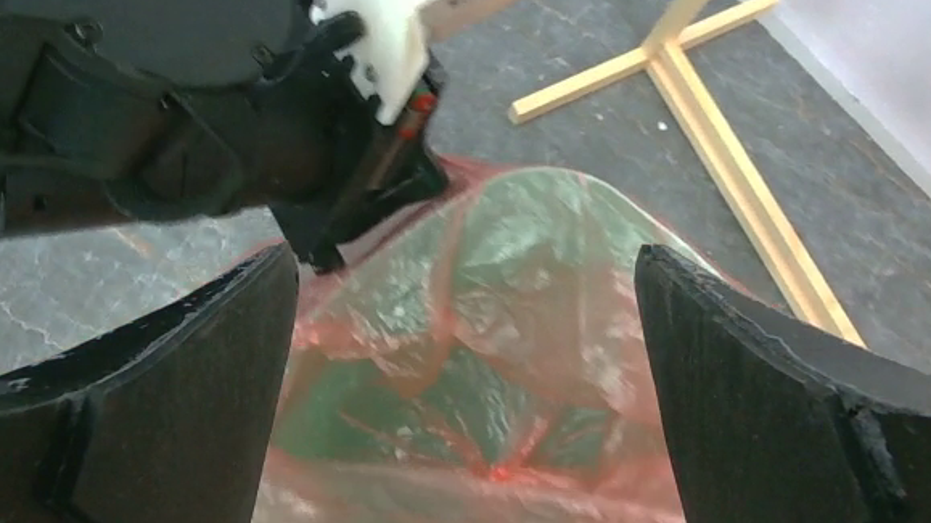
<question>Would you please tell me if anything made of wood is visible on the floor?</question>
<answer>Yes, there are light-coloured wooden pieces on the floor.</answer>
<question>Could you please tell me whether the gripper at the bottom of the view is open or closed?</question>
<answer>The gripper is open, with its two dark fingers set well apart.</answer>
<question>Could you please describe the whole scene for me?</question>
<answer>Two dark gripper fingers reach in from the lower left and lower right, with a crinkled, see-through reddish plastic bag showing green areas between them. Another dark mechanical device with a white part comes in from the upper left and touches the edge of the plastic. Behind them is a grey floor with pale wooden strips joined together at the upper right, near a whitish surface.</answer>
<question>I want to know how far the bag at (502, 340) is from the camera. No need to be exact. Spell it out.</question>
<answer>thirty centimetres</answer>
